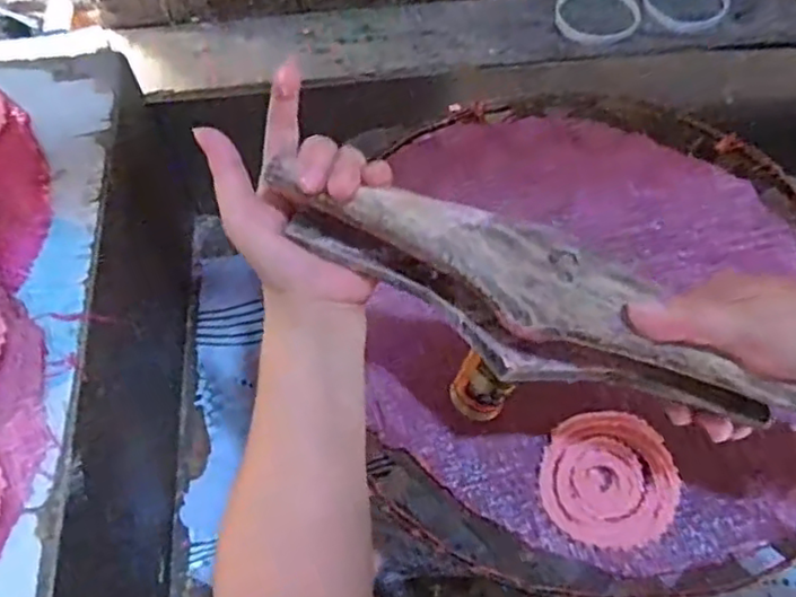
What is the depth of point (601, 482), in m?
0.42
